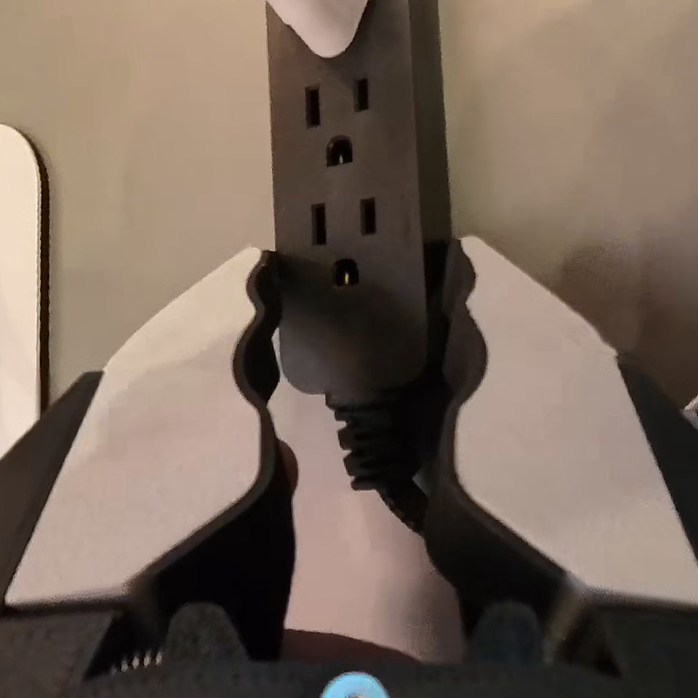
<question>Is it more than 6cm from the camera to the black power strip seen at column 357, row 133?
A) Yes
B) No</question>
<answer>A</answer>
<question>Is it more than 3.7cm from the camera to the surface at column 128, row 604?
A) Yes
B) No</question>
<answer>A</answer>
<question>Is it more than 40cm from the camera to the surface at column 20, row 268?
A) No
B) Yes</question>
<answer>A</answer>
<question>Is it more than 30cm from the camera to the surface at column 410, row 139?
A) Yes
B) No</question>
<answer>B</answer>
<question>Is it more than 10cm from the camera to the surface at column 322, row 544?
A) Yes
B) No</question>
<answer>A</answer>
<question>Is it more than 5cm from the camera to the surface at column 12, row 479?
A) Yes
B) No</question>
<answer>A</answer>
